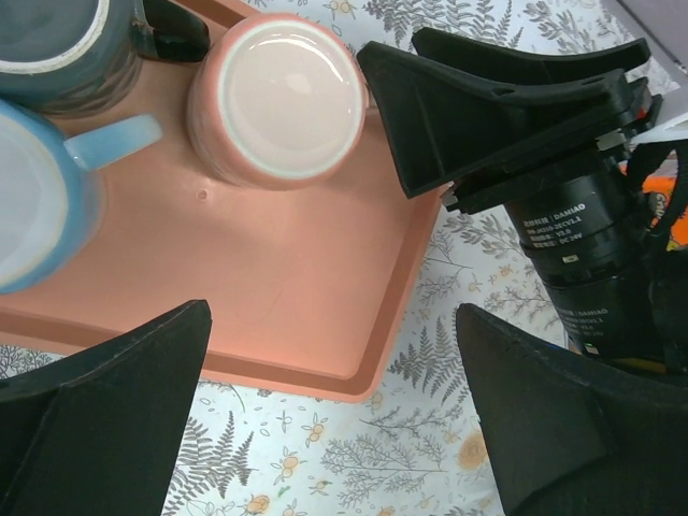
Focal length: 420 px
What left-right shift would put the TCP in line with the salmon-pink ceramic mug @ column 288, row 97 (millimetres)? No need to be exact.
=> 21 millimetres to the left
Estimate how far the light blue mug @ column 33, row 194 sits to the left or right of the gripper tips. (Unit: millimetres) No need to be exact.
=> 118 millimetres to the left
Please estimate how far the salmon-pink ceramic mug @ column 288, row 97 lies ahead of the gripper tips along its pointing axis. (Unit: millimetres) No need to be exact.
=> 104 millimetres
